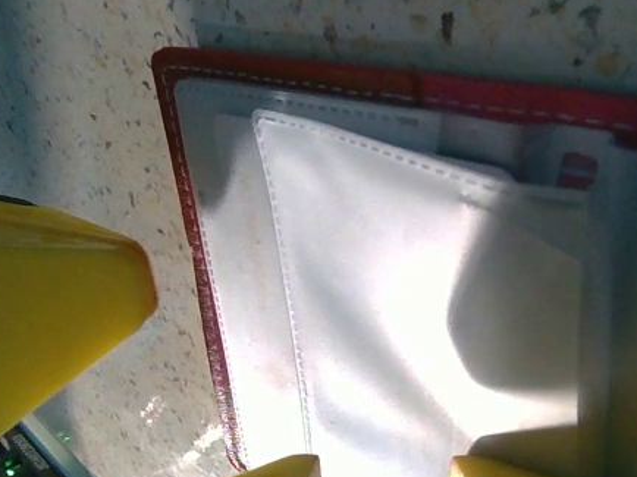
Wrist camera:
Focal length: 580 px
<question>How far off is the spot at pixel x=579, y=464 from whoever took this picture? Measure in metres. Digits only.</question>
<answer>0.074</answer>
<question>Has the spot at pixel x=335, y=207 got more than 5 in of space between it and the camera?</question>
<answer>No.</answer>
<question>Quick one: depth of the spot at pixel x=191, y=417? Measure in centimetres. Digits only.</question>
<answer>17.8</answer>
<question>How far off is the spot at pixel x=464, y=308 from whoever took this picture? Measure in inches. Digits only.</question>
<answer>3.1</answer>
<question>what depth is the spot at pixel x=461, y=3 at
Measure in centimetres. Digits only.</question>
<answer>6.8</answer>
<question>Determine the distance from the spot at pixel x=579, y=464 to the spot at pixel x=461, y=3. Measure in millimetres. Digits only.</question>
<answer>62</answer>
